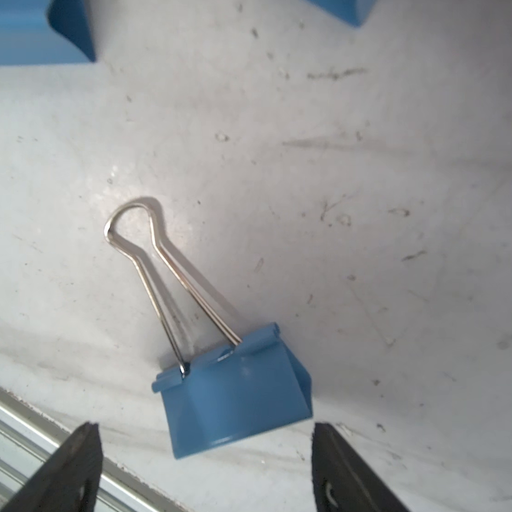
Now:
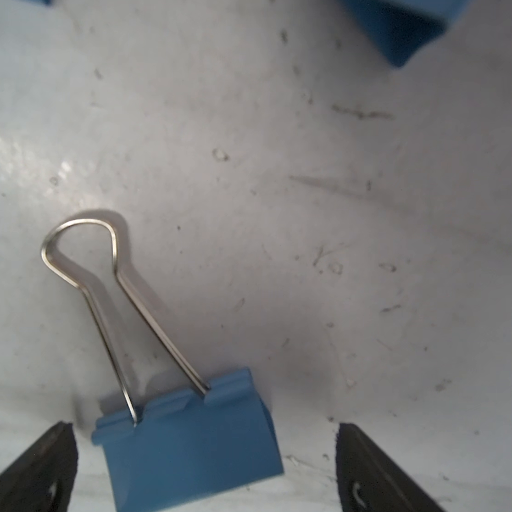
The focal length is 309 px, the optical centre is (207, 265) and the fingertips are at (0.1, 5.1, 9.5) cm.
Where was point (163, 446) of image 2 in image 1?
[207, 395]
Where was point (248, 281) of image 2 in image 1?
[263, 242]
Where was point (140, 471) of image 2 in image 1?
[189, 415]
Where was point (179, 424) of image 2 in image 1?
[218, 374]
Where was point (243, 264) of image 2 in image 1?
[256, 226]
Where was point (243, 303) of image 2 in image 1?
[262, 262]
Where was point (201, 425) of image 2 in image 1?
[235, 375]
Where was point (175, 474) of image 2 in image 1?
[217, 420]
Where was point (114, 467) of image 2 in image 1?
[169, 412]
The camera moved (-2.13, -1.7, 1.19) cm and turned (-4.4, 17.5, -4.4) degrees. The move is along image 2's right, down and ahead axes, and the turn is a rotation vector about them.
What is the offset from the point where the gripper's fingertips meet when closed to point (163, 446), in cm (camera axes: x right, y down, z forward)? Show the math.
In image 1: (207, 395)
Lens distortion: small
Corrected for the turn = (207, 395) rotated by (4.4, -17.5, 4.4) degrees = (101, 370)
Parallax in y = 370 - 446 = -76 px
Pixels from centre = 370 - 265 = 105 px
Depth = (focal length · move down - pixels from centre · move ahead) / parallax = (309 · (-1.7) - 105 · 1.19) / (-76) = (-525.3 - 124.95) / (-76) = -650.25 / (-76) = 8.6 cm
Right of the camera ≈ -1.2 cm
Down from the camera ≈ 4.7 cm
From the fingertips = (right, down, depth) - fingertips = (-1.2, 4.7, 8.6) - (0.1, 5.1, 9.5) = (-1.3, -0.4, -0.9) cm
If I closed now, would that point be between the fingertips? yes
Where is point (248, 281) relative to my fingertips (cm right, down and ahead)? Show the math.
In image 1: (263, 242)
Lens distortion: small
Corrected for the turn = (263, 242) rotated by (4.4, -17.5, 4.4) degrees = (170, 219)
Parallax in x = 170 - 248 = -78 px
Pixels from centre = 170 - 207 = -37 px
Depth = (focal length · move right - pixels from centre · move ahead) / parallax = (309 · (-2.13) - (-37) · 1.19) / (-78) = (-658.17 - (-44.03)) / (-78) = -614.14 / (-78) = 7.9 cm
Right of the camera = (x - centre x) · depth / focal length = (248 - 207) · 7.9 / 309 = 1.0 cm
Down from the camera = (y - centre y) · depth / focal length = (281 - 265) · 7.9 / 309 = 0.4 cm
From the fingertips = (right, down, depth) - fingertips = (1.0, 0.4, 7.9) - (0.1, 5.1, 9.5) = (0.9, -4.7, -1.6) cm
If I closed now, would that point be between the fingertips? no
